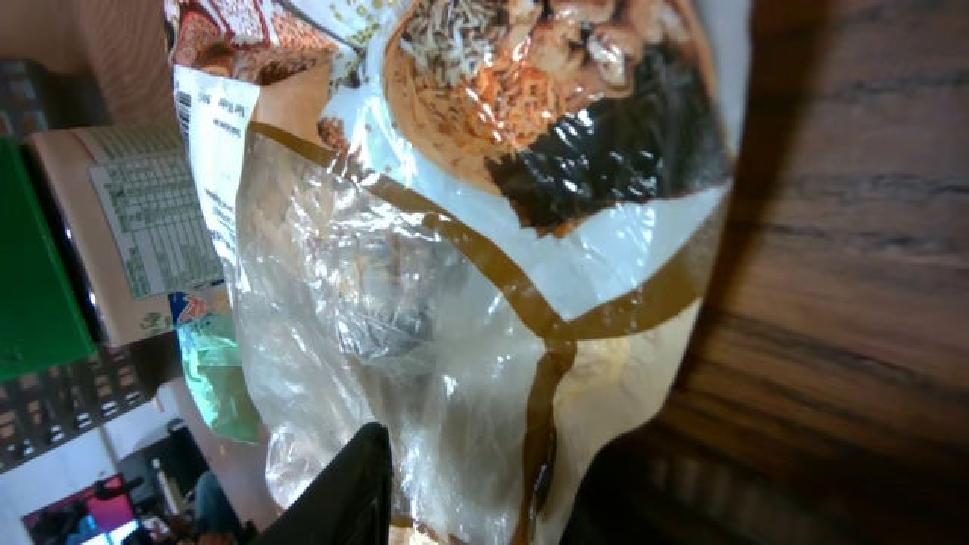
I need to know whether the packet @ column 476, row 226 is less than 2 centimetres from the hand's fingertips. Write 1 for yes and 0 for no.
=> 0
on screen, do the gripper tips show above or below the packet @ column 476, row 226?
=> below
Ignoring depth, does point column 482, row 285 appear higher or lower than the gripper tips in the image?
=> higher
